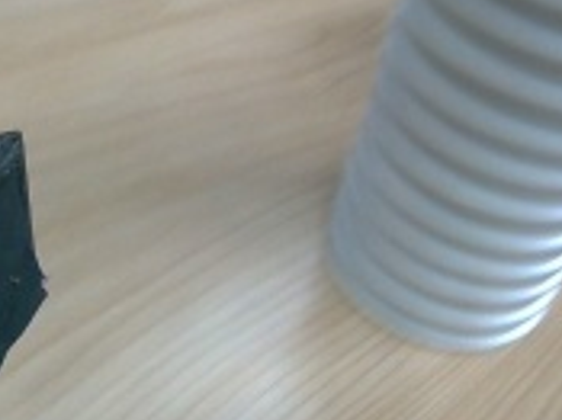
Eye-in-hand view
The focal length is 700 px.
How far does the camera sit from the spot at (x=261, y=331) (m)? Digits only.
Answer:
0.237
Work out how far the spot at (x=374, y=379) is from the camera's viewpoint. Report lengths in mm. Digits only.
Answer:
231
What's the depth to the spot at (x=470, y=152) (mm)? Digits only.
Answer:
199
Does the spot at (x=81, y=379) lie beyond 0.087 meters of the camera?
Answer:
Yes
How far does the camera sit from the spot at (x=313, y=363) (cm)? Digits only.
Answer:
23.2
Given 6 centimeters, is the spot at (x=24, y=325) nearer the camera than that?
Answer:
No
